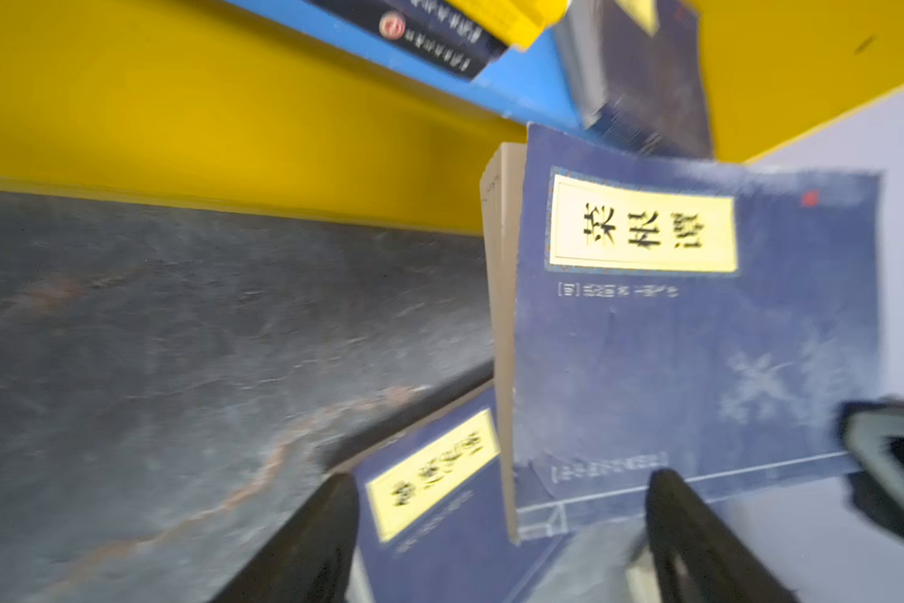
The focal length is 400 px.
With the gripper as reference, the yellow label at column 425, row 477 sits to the left.
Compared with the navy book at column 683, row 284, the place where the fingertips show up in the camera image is lower.
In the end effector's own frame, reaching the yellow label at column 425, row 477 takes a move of 1.5 inches left, 4.9 inches down and 3.9 inches forward.
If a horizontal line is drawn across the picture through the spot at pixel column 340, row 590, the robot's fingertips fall above it.
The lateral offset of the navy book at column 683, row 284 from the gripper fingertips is 3.2 inches right.
